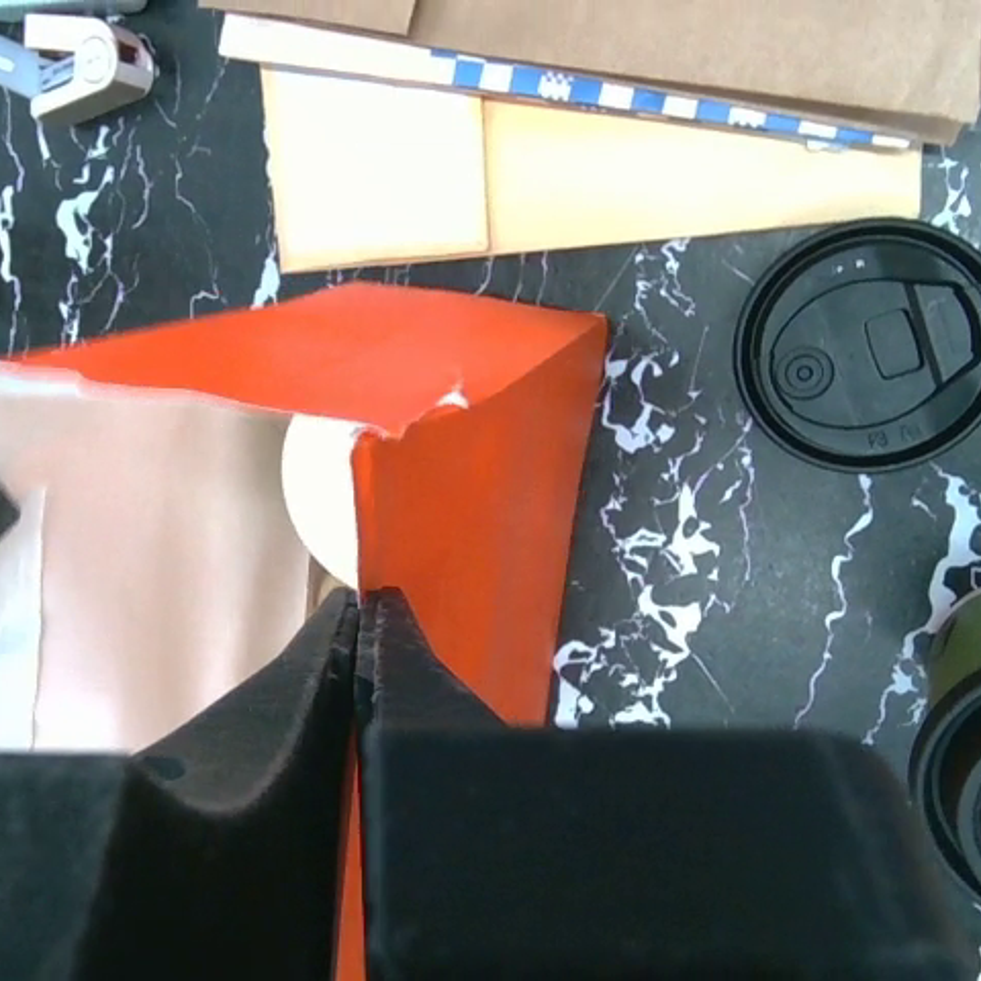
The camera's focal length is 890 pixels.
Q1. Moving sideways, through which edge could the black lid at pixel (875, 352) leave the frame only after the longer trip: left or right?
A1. left

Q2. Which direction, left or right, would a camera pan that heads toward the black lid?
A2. right

